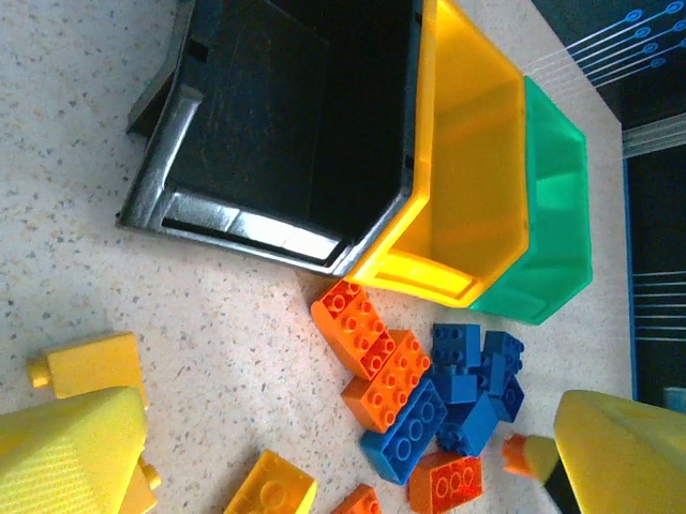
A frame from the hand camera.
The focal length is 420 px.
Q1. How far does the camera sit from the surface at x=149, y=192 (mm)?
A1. 163 mm.

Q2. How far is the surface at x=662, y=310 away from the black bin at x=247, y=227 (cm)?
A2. Best guess: 76.4 cm.

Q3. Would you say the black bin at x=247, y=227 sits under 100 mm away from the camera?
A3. No

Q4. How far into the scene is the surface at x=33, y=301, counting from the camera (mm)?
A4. About 169 mm from the camera.

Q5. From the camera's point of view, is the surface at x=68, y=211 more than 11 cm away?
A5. Yes

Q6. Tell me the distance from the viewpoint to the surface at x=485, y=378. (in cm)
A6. Maybe 32.7 cm.

